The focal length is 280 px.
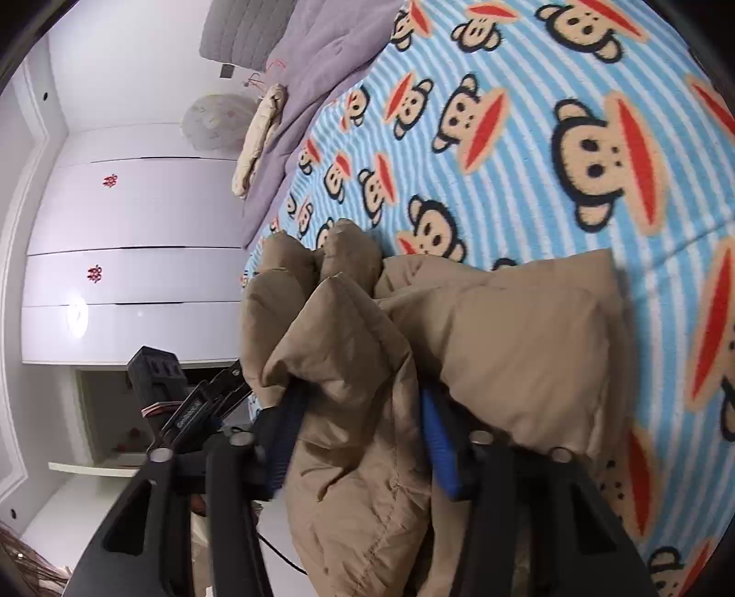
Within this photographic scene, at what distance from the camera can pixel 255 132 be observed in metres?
0.700

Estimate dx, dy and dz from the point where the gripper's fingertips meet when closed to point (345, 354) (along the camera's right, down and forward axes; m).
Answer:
(-0.006, -0.021, -0.021)

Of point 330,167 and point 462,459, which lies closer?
point 462,459

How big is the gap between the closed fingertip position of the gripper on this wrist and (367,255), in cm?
12.5

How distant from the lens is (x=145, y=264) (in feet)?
4.689

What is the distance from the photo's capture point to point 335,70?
1.149 feet

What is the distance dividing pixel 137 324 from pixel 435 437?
1.905 metres

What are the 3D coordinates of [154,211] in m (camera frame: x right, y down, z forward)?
(-1.407, -0.706, 1.476)

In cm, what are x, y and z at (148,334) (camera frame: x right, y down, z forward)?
(-131.4, 12.5, 140.2)

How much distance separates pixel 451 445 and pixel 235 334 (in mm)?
1855

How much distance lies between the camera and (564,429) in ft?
0.244

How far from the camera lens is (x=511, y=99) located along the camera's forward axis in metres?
0.129

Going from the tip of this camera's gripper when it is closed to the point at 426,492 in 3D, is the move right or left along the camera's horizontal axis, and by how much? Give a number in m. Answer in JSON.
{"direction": "right", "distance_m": 0.027}

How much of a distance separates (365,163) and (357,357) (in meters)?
0.285

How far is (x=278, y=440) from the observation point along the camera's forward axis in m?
0.078

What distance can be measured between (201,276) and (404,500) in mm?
1896

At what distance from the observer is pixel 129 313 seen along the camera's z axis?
4.405 ft

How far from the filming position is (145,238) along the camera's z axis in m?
1.435

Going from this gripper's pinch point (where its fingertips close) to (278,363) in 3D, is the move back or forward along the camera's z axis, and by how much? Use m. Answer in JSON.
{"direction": "back", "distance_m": 0.025}

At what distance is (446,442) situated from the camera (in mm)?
76

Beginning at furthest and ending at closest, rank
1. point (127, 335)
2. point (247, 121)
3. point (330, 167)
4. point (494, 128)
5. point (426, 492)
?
point (247, 121), point (127, 335), point (330, 167), point (494, 128), point (426, 492)

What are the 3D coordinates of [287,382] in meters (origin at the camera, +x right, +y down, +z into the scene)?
(-0.029, 0.027, 0.108)

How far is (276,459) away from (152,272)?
192.8 centimetres

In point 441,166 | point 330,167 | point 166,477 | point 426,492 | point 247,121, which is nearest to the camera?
point 166,477

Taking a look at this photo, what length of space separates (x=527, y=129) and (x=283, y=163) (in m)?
0.650

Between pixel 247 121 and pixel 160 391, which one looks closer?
pixel 160 391

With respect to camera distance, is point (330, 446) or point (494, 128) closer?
point (330, 446)
